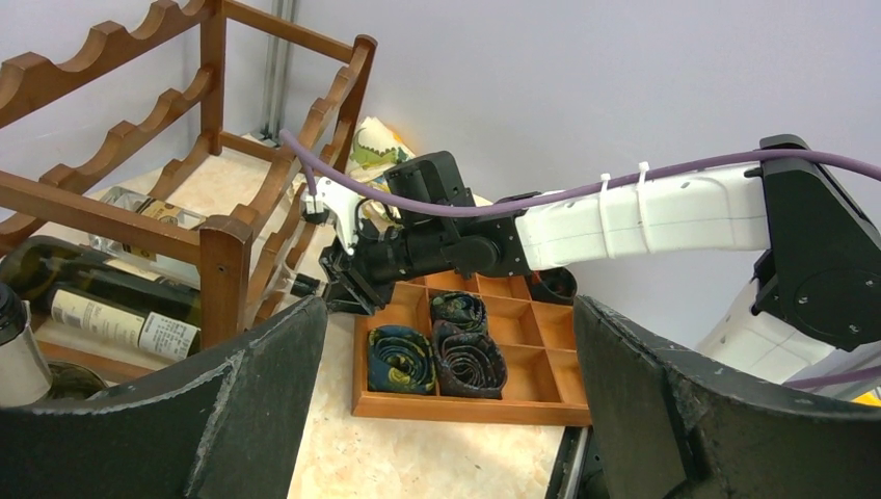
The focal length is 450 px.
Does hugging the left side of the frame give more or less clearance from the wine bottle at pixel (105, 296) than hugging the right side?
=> less
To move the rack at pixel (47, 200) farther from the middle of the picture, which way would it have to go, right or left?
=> left
